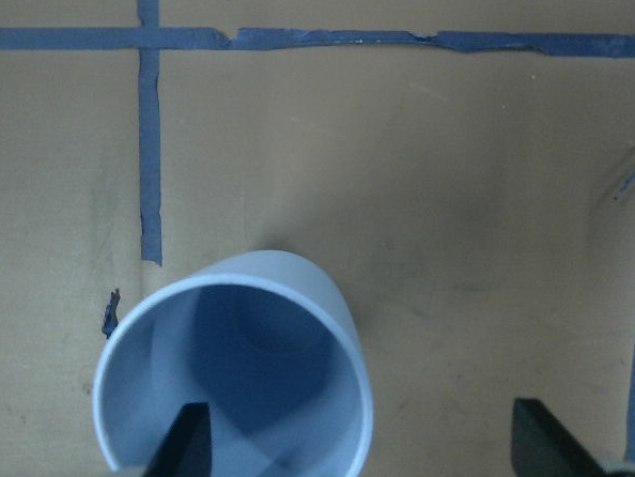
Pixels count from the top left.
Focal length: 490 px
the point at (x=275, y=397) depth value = 8 inches
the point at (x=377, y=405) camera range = 10 inches
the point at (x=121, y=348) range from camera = 6 inches
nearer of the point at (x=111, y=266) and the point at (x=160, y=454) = the point at (x=160, y=454)
